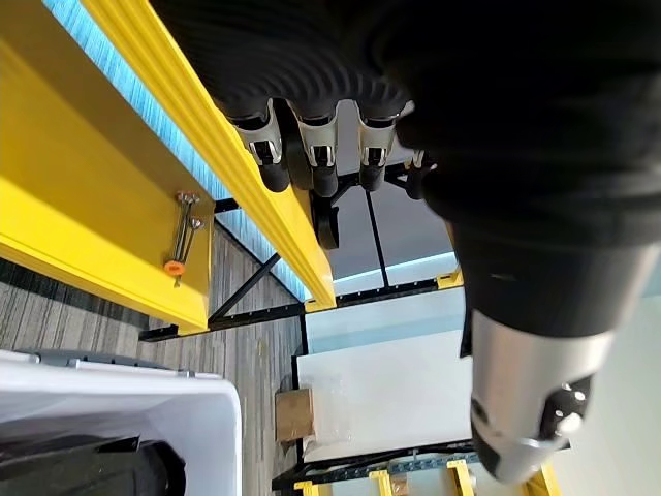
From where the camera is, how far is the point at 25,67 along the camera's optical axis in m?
0.493

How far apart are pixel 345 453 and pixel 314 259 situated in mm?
1394

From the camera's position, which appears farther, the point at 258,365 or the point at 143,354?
the point at 258,365

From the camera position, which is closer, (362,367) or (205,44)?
(205,44)

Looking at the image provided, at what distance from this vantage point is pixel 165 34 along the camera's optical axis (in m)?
0.248

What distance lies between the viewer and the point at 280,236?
0.515 meters

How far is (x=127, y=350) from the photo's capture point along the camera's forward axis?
79.7 centimetres

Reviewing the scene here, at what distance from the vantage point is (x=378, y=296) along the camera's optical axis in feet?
2.713

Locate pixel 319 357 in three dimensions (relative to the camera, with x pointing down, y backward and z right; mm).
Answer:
(518, -1859, -107)

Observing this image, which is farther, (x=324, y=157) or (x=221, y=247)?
(x=221, y=247)

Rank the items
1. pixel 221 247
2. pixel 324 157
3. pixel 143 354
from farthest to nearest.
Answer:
pixel 221 247
pixel 143 354
pixel 324 157

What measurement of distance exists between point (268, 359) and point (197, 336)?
1.766ft

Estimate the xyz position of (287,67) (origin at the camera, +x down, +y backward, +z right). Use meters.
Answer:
(-0.047, -0.077, -0.012)

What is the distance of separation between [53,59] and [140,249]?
1.139 ft

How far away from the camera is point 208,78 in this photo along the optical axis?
0.087m

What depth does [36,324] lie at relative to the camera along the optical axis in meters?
0.611

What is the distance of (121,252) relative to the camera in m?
0.618

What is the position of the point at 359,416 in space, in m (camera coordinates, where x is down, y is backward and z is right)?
(0.790, -1.712, 0.114)

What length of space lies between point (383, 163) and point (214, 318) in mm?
807

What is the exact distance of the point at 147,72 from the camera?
267mm

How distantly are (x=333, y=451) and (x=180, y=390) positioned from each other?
5.145 ft

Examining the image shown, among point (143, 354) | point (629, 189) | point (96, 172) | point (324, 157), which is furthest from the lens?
point (143, 354)
